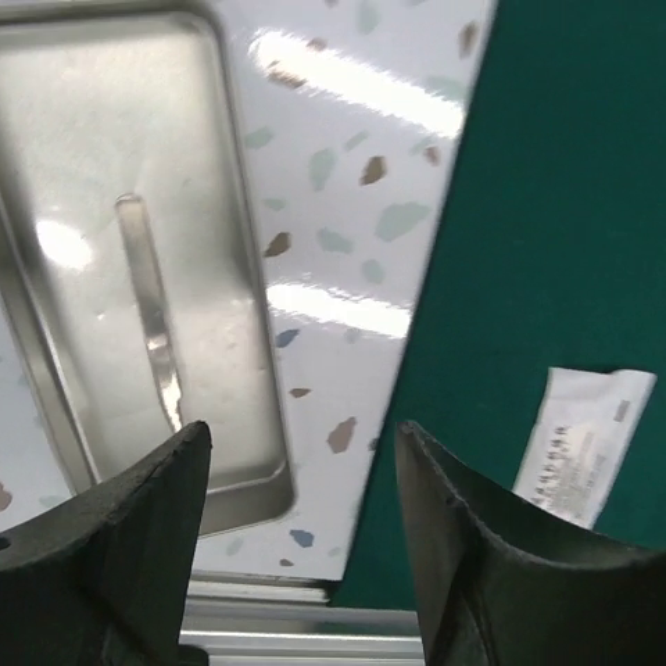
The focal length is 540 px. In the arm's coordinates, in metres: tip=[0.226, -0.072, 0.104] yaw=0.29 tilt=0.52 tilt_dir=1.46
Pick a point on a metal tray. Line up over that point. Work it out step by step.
Metal tray: pixel (61, 167)
Spot straight below the gripper: (265, 319)
Error right in the picture ≈ -0.071 m
Error up in the picture ≈ 0.062 m
Picture right, in the arm's axes = (cos(yaw), sin(yaw)) = (cos(0.29), sin(0.29)) = (0.958, 0.286)
Picture up, in the arm's axes = (-sin(yaw), cos(yaw)) = (-0.286, 0.958)
Move = error right * picture right + error up * picture up = -0.071 * (0.958, 0.286) + 0.062 * (-0.286, 0.958) = (-0.086, 0.039) m
Goal = tip + move = (0.226, -0.072) + (-0.086, 0.039) = (0.140, -0.033) m
Distance to move = sqrt((-0.086)^2 + 0.039^2) = 0.094 m
Lined up before moving (within 0.02 m)? 0.094 >= 0.02, so no
